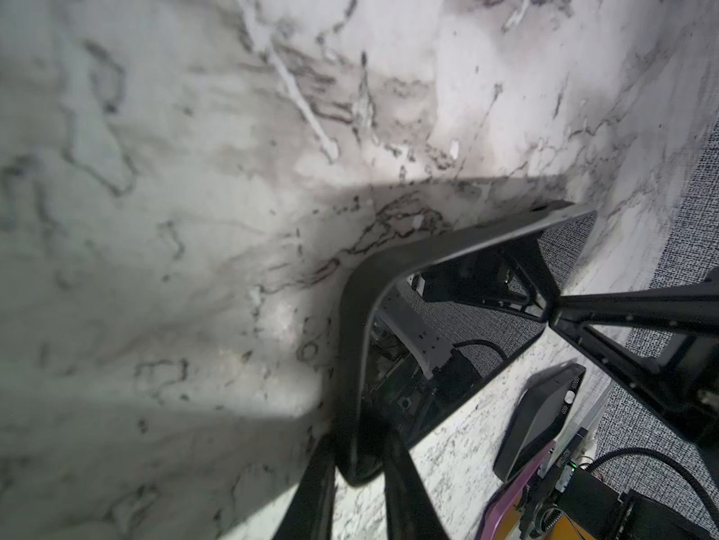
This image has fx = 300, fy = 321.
direct distance the phone case @ 352,327–the surface at 659,31: 0.248 meters
the phone case @ 352,327 depth (from camera): 0.077 meters
3D distance between the surface at 322,137 and the surface at 298,150: 0.006 meters
estimated depth of the surface at 322,137: 0.065 meters
